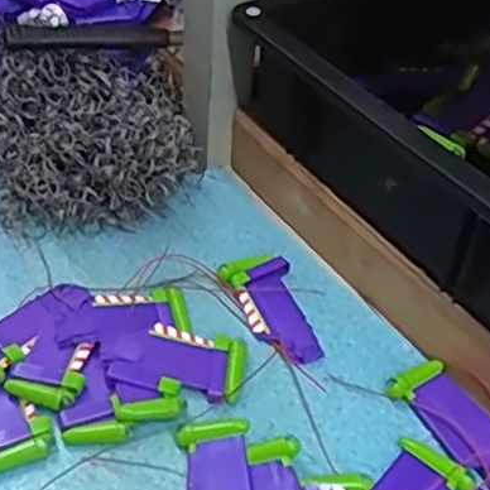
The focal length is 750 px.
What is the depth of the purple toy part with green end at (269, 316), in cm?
51.2
